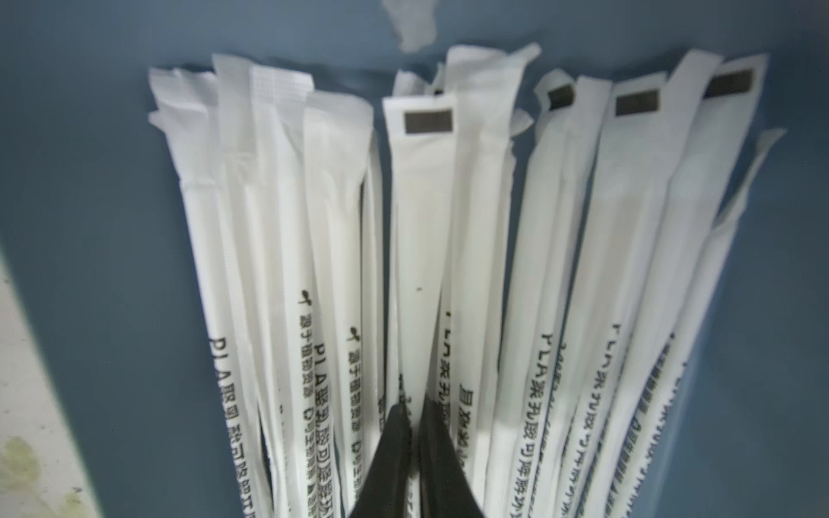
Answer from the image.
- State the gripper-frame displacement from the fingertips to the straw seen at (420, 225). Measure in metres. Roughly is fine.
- right by 0.00 m; up by 0.06 m; forward by 0.01 m
